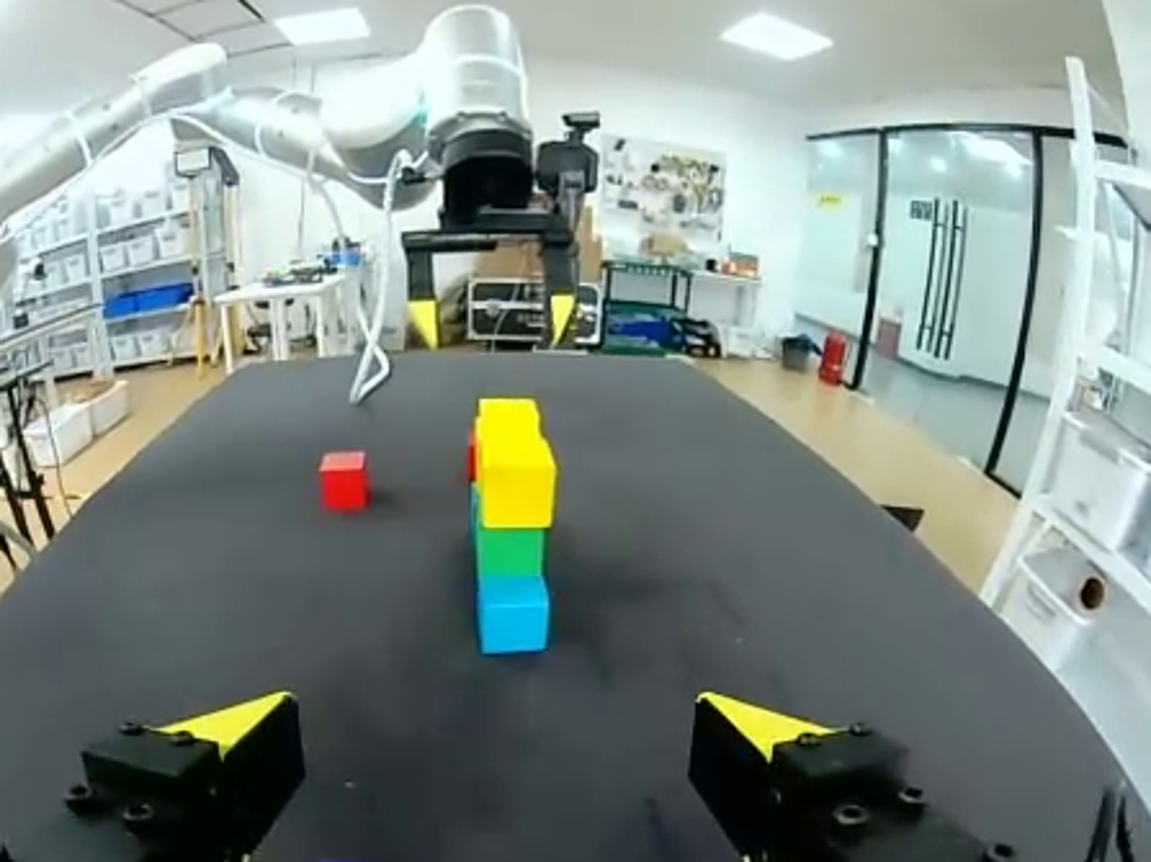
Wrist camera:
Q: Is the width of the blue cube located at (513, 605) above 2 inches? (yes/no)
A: no
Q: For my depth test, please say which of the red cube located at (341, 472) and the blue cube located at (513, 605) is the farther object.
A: the red cube
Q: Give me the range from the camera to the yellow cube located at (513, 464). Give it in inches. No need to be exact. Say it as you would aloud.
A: nine inches
